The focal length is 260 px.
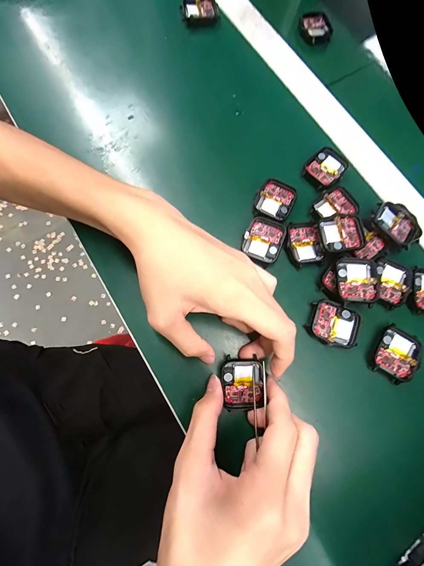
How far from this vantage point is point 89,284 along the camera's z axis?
100.1 centimetres

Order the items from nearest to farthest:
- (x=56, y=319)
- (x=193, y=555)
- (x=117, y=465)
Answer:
(x=193, y=555)
(x=117, y=465)
(x=56, y=319)

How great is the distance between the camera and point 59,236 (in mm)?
1047

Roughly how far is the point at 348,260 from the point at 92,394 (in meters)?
0.366

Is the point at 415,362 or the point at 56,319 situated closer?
the point at 415,362

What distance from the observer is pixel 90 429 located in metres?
0.350

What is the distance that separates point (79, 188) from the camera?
20.7 centimetres

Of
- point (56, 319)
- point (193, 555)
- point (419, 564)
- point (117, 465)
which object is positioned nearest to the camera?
point (193, 555)

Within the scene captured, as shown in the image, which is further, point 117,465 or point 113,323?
point 113,323

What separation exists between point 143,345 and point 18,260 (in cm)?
105.0

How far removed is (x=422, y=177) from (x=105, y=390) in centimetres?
61.3

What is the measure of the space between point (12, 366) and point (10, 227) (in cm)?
94.8

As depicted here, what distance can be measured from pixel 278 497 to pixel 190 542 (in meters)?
0.062

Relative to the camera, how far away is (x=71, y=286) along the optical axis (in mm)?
997

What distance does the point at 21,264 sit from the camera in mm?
1004

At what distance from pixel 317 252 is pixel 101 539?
0.405 m

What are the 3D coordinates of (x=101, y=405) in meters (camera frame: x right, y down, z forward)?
(-0.155, 0.172, 0.363)

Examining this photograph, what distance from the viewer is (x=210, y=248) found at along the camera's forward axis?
0.200 m

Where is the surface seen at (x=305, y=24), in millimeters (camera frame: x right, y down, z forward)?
(122, -337, 336)

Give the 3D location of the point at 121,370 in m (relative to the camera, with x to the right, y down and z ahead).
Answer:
(-0.133, 0.128, 0.377)

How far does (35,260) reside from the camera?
100.9 centimetres

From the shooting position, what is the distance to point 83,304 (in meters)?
0.975
